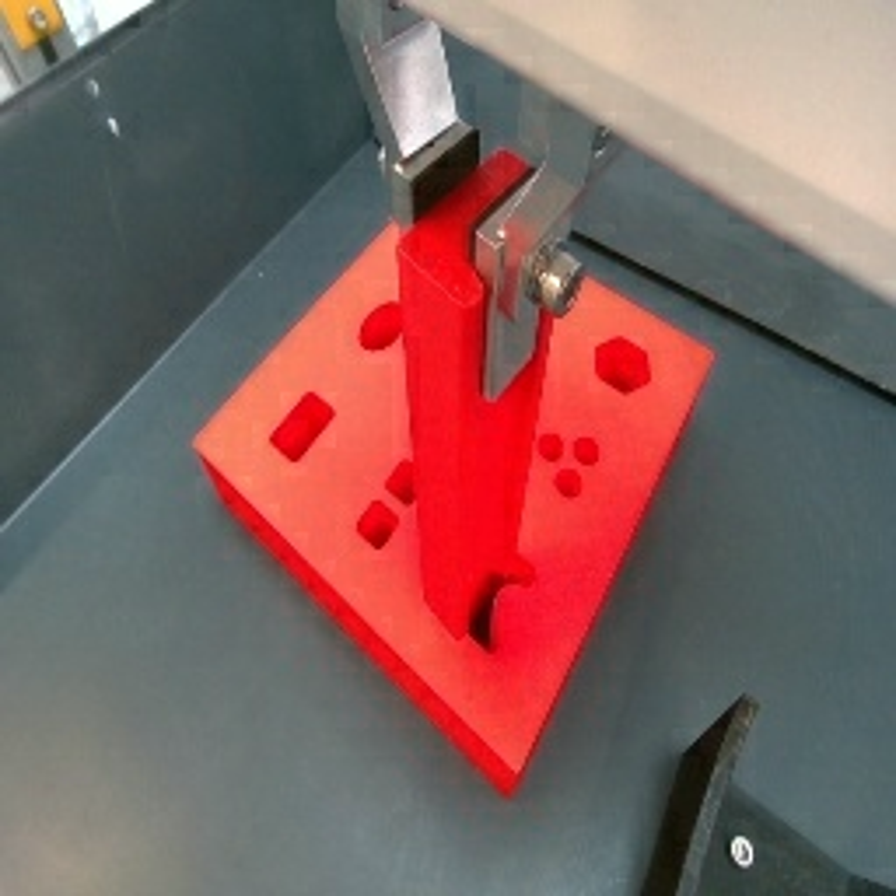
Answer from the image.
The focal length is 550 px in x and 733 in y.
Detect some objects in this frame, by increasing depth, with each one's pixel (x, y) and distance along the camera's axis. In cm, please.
black plastic bracket: [715, 841], 25.6 cm
red board with holes: [313, 453], 31.1 cm

